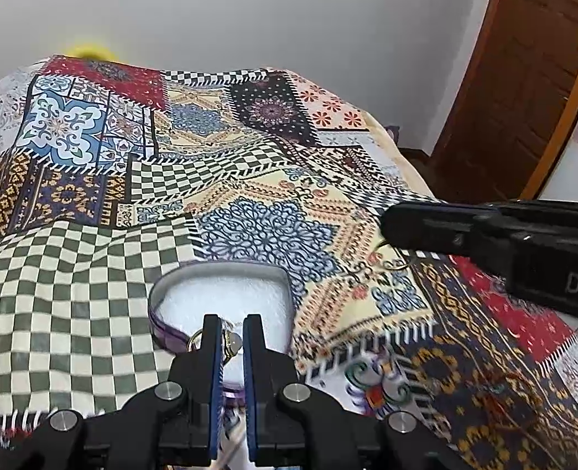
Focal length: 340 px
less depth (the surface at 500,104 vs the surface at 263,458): the surface at 263,458
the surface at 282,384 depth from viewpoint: 8.4 cm
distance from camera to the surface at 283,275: 23.9 cm
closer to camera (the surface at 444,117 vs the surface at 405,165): the surface at 405,165
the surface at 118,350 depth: 20.0 cm
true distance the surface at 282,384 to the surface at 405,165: 63.3 cm
